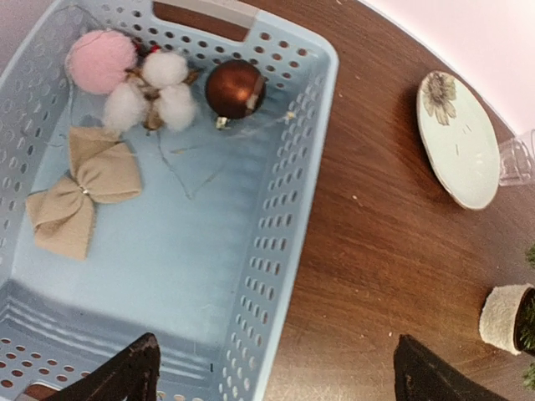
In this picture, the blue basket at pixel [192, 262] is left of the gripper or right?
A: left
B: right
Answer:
A
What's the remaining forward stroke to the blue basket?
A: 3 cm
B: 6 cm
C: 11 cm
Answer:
C
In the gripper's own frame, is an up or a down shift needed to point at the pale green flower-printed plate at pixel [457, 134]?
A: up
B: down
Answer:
A
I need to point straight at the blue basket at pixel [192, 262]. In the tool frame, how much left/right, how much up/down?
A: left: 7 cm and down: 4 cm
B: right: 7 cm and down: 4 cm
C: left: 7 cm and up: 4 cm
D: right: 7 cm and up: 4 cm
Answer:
A
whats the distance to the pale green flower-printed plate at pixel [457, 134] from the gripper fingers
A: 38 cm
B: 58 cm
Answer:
A
